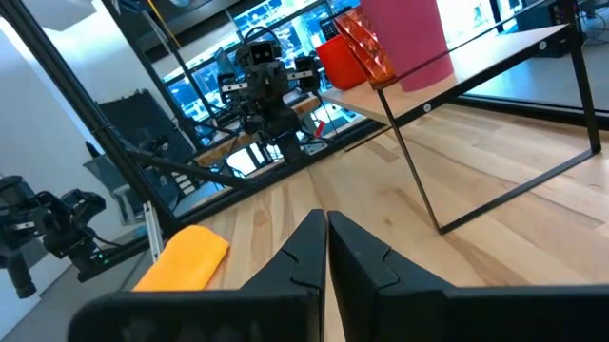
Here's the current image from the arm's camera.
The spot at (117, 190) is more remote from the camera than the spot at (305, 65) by 86.5in.
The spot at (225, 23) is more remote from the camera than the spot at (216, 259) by 168.4in.
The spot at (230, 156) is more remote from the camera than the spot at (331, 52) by 49.9in.
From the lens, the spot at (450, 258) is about 12.3in away.
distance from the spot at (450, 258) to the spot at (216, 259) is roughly 14.9in
